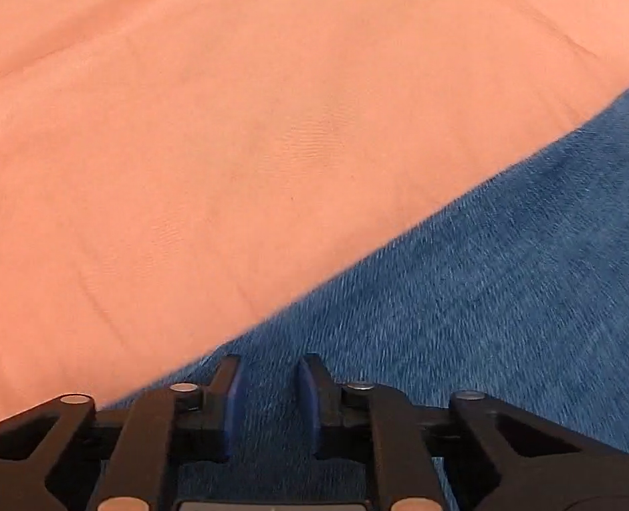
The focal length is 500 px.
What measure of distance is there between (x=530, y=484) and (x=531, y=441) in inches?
0.80

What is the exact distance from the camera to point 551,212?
0.529 ft

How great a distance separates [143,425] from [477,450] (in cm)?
5.9

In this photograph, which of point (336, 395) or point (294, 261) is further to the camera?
point (294, 261)

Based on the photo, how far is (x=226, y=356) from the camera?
0.414 ft

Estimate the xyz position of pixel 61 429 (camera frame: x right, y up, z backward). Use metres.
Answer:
(-0.045, -0.031, -0.078)

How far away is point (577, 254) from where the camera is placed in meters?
0.154

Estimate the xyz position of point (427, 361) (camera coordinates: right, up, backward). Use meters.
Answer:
(0.031, -0.029, -0.134)

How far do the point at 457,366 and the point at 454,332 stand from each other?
0.033 ft

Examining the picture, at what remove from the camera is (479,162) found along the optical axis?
0.624 ft

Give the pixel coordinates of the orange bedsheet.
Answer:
[203, 101]

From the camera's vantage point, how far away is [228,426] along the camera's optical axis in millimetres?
95

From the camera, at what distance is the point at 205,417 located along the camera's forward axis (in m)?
0.096

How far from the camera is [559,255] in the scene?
0.503 feet

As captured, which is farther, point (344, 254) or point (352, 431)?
point (344, 254)

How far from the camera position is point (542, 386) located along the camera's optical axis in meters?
0.132

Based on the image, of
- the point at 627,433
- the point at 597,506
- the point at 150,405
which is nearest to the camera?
the point at 597,506

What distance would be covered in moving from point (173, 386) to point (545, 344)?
0.106 m
